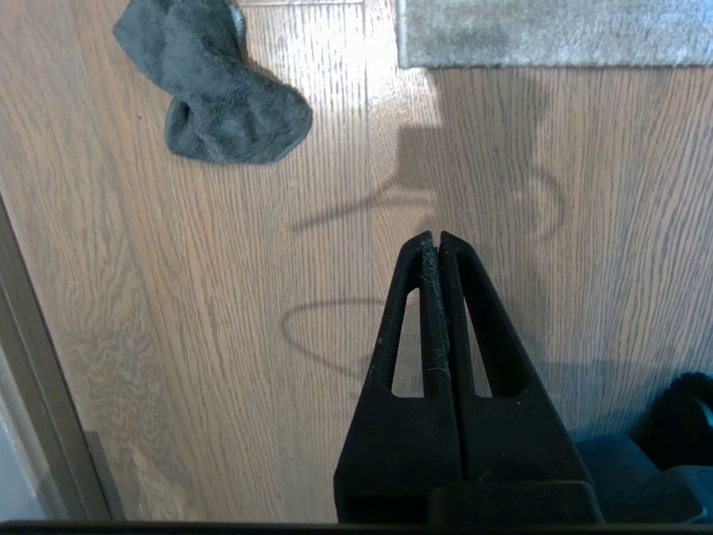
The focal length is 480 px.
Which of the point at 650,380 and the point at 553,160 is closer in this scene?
the point at 553,160

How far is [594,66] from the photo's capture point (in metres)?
0.41

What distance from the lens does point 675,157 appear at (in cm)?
43.4

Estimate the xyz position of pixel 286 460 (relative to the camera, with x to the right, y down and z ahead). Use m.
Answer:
(-0.089, 0.247, 0.626)

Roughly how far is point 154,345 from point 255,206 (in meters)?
0.21

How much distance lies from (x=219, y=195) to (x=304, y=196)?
0.08 meters

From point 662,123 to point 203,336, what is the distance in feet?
1.70

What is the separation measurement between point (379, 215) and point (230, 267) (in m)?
0.17

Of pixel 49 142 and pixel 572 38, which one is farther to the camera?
pixel 49 142

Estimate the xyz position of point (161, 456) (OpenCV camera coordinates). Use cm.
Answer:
(-25.1, 24.5, 64.3)

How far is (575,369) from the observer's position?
532 millimetres

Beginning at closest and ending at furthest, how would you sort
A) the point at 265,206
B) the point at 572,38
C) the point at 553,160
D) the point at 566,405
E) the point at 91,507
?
the point at 572,38 < the point at 553,160 < the point at 265,206 < the point at 566,405 < the point at 91,507

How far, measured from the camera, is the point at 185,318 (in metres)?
0.56

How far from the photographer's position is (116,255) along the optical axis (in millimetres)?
533

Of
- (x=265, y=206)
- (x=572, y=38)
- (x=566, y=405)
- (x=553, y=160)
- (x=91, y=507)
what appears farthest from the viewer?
(x=91, y=507)

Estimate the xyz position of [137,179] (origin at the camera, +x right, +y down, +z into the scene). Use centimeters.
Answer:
(-21.6, -8.7, 49.8)

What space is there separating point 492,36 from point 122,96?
33.7 centimetres

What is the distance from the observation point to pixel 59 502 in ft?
1.98

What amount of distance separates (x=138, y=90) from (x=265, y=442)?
16.57 inches

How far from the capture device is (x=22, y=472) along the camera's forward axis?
0.56 m

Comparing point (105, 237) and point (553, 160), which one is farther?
point (105, 237)

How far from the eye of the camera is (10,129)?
49.0cm

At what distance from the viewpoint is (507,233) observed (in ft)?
1.57
